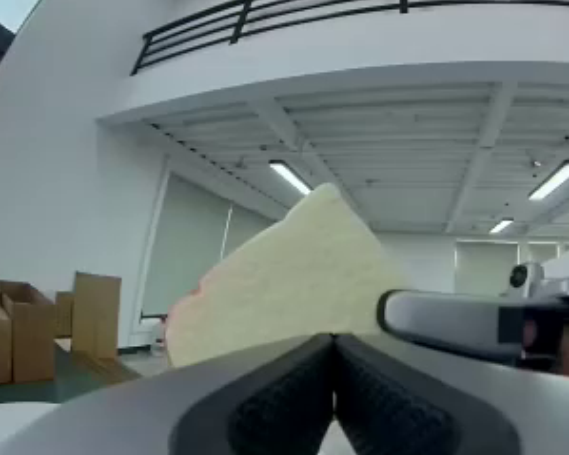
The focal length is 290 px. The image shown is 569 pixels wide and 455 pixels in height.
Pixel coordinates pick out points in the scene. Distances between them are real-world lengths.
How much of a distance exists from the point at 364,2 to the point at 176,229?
366.5 cm

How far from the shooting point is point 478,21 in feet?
4.184

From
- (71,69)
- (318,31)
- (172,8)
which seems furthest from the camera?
(172,8)

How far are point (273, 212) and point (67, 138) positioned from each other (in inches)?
165.95

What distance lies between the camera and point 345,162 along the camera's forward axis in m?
3.563

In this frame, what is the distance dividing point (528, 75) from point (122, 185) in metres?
3.936

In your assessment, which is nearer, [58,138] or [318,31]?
[318,31]

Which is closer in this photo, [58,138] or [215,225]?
[58,138]

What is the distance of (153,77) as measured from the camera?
2.520 m

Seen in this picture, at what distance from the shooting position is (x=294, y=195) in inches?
221.11

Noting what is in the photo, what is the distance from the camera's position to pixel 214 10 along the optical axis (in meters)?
2.603

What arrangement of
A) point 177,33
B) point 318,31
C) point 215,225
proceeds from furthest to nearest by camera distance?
point 215,225, point 177,33, point 318,31

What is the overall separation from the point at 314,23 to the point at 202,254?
373.7 cm

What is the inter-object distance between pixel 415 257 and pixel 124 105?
6.005 metres

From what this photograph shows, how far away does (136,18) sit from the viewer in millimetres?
2890

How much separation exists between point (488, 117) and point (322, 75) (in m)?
1.400

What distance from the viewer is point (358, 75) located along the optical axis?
5.301ft

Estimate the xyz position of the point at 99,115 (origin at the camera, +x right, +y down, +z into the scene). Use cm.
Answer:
(-206.3, -117.6, 278.5)

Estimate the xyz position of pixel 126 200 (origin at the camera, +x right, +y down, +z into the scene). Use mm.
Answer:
(-1904, -288, 3284)

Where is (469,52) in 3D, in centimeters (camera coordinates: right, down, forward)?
(105.8, -100.9, 126.9)

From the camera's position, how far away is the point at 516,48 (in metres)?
1.141

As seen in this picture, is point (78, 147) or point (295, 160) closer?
point (78, 147)

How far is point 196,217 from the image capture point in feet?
14.686
